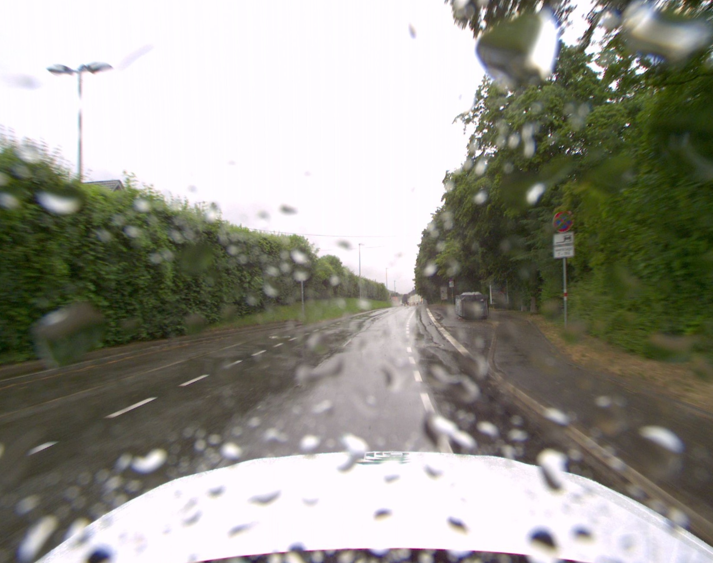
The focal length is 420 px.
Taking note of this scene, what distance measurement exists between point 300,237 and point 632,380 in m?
25.9

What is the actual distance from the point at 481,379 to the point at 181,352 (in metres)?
8.41

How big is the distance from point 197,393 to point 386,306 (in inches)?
2249

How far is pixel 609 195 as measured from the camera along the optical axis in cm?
920

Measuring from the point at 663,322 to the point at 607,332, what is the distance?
1157 millimetres

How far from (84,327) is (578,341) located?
12994mm

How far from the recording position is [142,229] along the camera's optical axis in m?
13.0

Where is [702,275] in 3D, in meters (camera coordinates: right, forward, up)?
(5.16, 6.13, 0.09)

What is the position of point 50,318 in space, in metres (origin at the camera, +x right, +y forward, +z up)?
(-7.35, 10.35, -0.90)

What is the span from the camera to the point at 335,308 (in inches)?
1399

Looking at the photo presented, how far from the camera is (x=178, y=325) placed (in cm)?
1529

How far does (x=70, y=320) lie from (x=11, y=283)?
2186 millimetres

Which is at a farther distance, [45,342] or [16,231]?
[45,342]

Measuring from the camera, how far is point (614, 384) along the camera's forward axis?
6.11 meters

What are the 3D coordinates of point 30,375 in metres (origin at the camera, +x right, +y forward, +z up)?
(-6.50, 8.56, -1.86)

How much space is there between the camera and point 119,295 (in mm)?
12595

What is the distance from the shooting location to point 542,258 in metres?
15.4

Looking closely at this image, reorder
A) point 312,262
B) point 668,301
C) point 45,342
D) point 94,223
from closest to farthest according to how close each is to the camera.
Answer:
point 668,301 → point 45,342 → point 94,223 → point 312,262

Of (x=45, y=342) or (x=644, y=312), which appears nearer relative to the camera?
(x=644, y=312)

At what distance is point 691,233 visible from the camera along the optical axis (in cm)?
701

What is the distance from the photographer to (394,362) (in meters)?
9.26

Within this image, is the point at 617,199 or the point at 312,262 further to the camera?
the point at 312,262

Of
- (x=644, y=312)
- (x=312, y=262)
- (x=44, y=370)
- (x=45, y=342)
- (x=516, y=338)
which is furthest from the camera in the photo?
(x=312, y=262)
